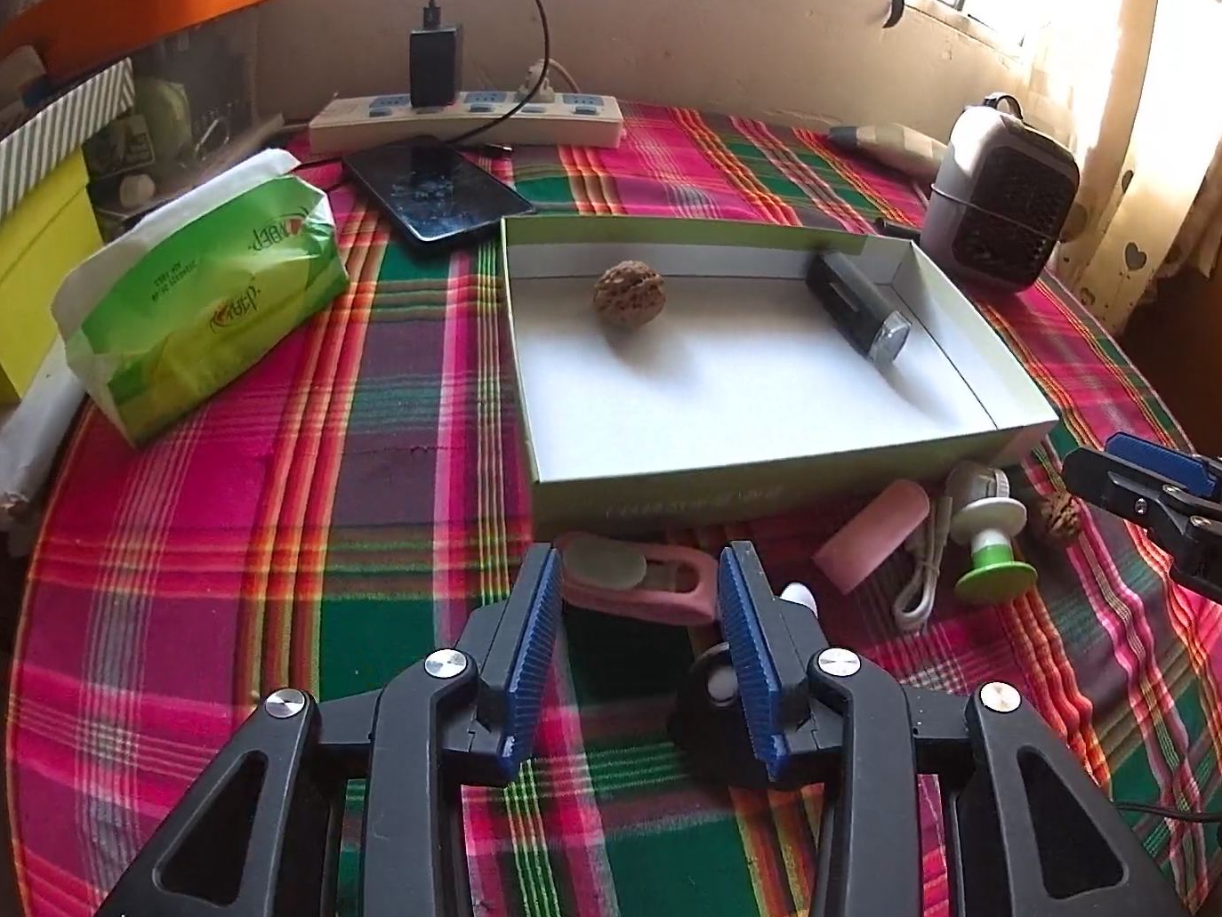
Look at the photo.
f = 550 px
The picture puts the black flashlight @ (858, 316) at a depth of 25.6 cm.
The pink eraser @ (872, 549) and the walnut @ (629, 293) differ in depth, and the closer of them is the pink eraser.
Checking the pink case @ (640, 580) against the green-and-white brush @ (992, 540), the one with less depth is the pink case.
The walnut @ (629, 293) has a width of 3.2 cm.
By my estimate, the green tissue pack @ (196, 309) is 16.7 cm from the camera.
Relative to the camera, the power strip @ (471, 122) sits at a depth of 35.9 cm.
